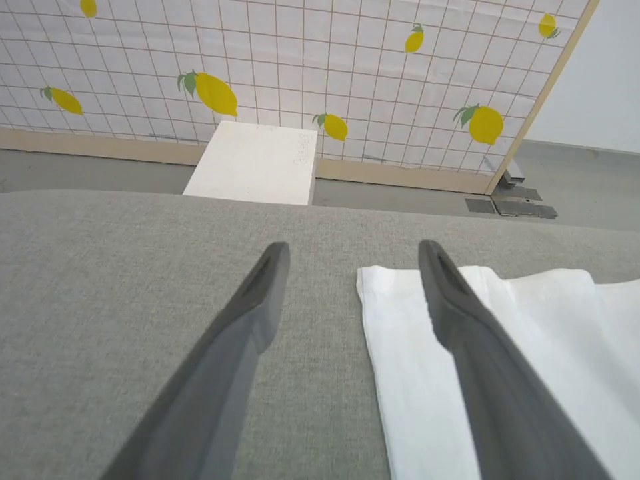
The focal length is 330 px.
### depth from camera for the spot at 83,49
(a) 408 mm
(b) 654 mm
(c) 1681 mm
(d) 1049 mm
(b) 654 mm

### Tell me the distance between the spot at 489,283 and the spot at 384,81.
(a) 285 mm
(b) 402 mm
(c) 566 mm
(c) 566 mm

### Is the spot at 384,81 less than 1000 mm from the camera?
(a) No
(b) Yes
(b) Yes

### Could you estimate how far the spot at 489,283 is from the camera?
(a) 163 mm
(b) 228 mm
(b) 228 mm

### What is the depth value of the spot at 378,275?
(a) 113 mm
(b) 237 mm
(b) 237 mm

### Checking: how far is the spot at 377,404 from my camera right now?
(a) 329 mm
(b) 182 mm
(b) 182 mm

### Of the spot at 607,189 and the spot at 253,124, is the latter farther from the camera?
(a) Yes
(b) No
(b) No

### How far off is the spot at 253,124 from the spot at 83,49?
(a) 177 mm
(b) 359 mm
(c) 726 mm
(b) 359 mm

